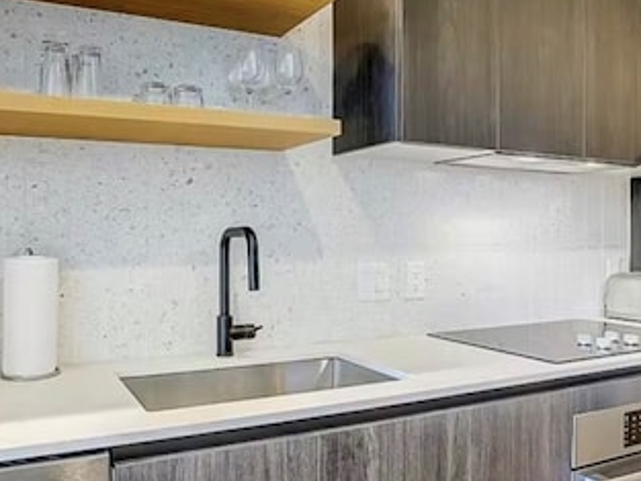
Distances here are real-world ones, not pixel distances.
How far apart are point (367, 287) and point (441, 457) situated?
719 mm

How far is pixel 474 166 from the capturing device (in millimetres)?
2295

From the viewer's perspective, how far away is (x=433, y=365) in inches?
66.1

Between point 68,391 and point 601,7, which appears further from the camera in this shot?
point 601,7

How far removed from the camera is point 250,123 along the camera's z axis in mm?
1531

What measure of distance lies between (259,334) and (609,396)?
3.21ft

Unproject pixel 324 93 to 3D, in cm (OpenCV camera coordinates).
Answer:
(1, -46, 201)

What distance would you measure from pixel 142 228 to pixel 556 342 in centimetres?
131

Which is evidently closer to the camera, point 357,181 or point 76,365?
point 76,365

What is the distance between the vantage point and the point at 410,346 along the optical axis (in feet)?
6.41

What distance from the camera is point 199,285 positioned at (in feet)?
5.93

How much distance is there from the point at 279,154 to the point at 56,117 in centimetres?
73

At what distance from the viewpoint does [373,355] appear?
1820 millimetres

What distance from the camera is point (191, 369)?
64.4 inches

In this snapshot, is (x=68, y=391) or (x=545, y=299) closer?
(x=68, y=391)

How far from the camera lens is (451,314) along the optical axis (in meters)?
2.25

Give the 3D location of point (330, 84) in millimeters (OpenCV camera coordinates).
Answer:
(28, -489, 2021)

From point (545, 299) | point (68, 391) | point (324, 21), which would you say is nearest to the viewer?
point (68, 391)

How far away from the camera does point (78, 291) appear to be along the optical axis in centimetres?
164

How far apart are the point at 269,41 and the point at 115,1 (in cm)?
47

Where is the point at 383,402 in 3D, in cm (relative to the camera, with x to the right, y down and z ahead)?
(13, 35, 138)

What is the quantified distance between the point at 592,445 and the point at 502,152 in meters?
0.86

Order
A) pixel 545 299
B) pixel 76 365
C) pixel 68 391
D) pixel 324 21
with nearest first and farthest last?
pixel 68 391 → pixel 76 365 → pixel 324 21 → pixel 545 299
